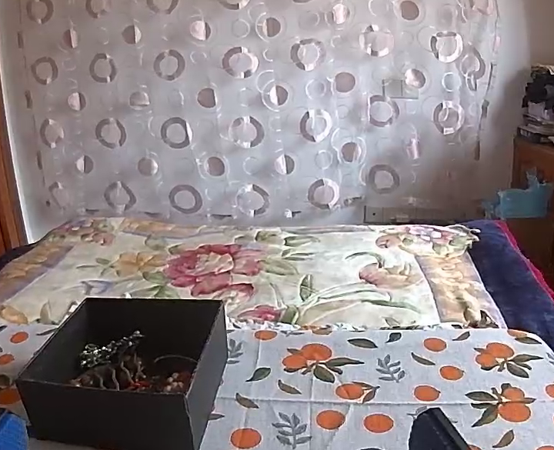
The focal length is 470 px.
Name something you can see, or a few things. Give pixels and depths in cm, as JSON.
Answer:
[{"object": "jewelry", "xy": [137, 365], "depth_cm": 34.6}, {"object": "box", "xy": [112, 406], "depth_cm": 27.1}]

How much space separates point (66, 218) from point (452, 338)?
2277mm

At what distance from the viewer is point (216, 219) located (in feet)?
7.527

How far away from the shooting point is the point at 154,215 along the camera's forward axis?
2300mm

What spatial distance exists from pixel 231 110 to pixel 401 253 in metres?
1.165

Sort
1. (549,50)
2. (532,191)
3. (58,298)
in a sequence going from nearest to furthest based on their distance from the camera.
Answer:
(58,298)
(532,191)
(549,50)

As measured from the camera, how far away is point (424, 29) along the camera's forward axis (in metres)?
1.962

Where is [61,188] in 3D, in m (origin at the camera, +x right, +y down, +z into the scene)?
(-1.096, -0.207, 2.265)

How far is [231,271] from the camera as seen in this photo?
122.9cm

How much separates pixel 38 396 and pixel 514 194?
6.101 ft

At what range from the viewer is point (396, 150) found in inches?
84.60

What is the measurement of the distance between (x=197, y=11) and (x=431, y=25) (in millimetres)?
1054

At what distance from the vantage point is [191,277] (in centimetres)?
120.9

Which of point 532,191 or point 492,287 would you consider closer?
point 492,287

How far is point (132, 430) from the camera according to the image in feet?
0.907

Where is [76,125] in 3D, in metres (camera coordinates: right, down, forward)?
(-0.972, -0.517, 2.167)

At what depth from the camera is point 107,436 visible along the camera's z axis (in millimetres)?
281

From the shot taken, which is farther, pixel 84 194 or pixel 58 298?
pixel 84 194
